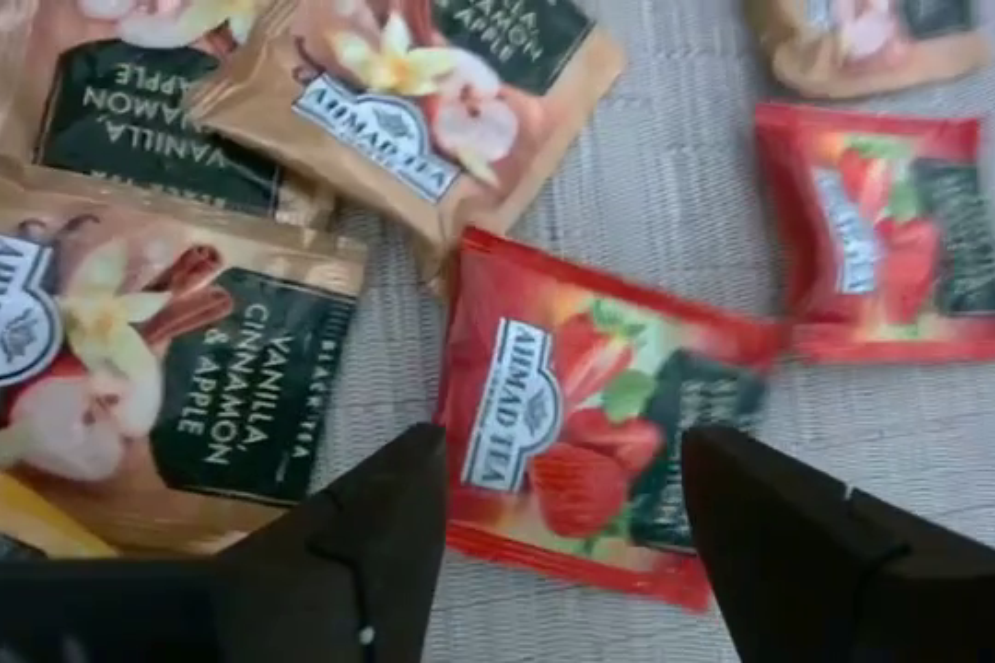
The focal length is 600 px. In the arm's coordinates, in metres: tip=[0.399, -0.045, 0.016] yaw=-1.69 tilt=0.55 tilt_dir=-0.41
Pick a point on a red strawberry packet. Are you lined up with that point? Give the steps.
Red strawberry packet: at (601, 452)
Going straight down, the gripper lands at: (547, 435)
Gap right in the picture ~ 0.012 m
Gap up in the picture ~ -0.004 m
Picture right, in the arm's axes = (cos(yaw), sin(yaw)) = (cos(-1.69), sin(-1.69)) = (-0.119, -0.993)
Picture up, in the arm's axes = (-sin(yaw), cos(yaw)) = (0.993, -0.119)
Move = gap right * picture right + gap up * picture up = 0.012 * (-0.119, -0.993) + (-0.004) * (0.993, -0.119) = (-0.005, -0.011) m
Target = tip + move = (0.399, -0.045) + (-0.005, -0.011) = (0.394, -0.056) m
Length of the move = sqrt((-0.005)**2 + (-0.011)**2) = 0.012 m
Lined up (within 0.02 m)? 0.012 < 0.02, so yes
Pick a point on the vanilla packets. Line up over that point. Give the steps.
Vanilla packets: at (155, 369)
Going straight down, the gripper lands at: (547, 435)
Gap right in the picture ~ -0.076 m
Gap up in the picture ~ 0.011 m
Picture right, in the arm's axes = (cos(yaw), sin(yaw)) = (cos(-1.69), sin(-1.69)) = (-0.119, -0.993)
Picture up, in the arm's axes = (-sin(yaw), cos(yaw)) = (0.993, -0.119)
Move = gap right * picture right + gap up * picture up = -0.076 * (-0.119, -0.993) + 0.011 * (0.993, -0.119) = (0.020, 0.074) m
Target = tip + move = (0.399, -0.045) + (0.020, 0.074) = (0.419, 0.029) m
Length of the move = sqrt(0.020**2 + 0.074**2) = 0.077 m
Lined up already (within 0.02 m)? 0.077 >= 0.02, so no
